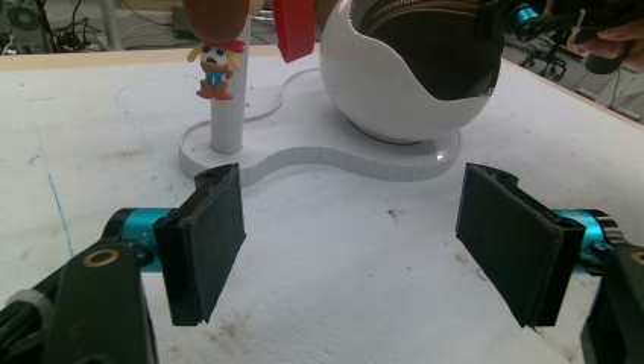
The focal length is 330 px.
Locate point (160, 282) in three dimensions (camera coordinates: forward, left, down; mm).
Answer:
(150, 74, 46)

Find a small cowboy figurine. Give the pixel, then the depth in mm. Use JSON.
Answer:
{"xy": [213, 69], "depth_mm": 145}

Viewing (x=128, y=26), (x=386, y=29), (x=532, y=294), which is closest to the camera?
(x=532, y=294)

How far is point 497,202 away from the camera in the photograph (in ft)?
0.281

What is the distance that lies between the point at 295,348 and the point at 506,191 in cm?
11.0

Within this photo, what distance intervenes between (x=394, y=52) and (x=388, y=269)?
0.424 feet

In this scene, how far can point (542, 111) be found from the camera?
443 millimetres

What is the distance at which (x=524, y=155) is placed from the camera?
1.094 feet

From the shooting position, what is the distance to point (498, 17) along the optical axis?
0.687ft

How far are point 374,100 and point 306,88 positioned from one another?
104 millimetres

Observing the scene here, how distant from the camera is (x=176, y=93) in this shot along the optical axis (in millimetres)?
278

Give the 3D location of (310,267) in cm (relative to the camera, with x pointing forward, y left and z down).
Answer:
(17.7, 0.6, 4.6)

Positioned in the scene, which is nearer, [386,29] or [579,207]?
[386,29]

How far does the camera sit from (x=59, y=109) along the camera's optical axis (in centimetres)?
22.9

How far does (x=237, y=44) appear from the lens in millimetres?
142

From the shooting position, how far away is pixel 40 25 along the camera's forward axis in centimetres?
117.0

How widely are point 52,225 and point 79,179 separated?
3.4 cm

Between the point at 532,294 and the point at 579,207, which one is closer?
the point at 532,294
